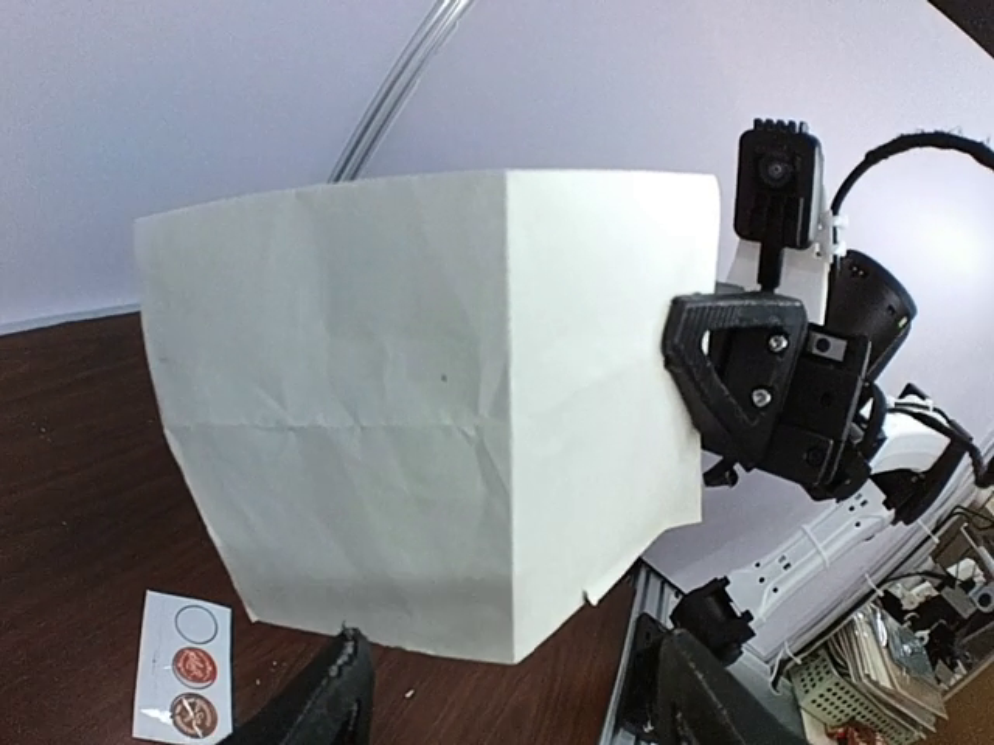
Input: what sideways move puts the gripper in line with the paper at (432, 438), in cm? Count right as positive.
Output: -1.8
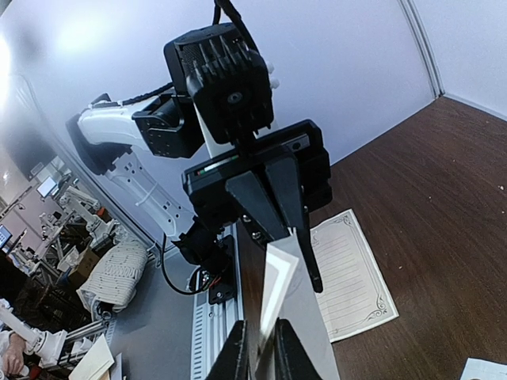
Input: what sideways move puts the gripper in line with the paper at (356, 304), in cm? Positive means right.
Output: 15.0
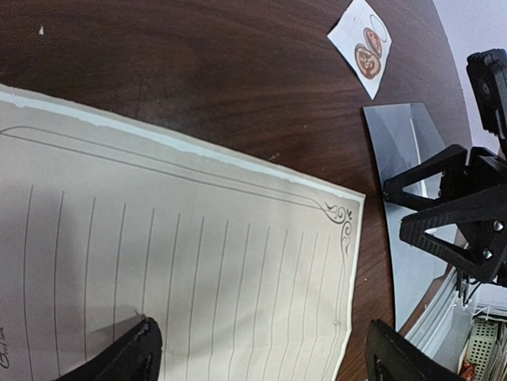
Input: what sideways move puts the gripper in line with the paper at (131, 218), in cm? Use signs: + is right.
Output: -5.3
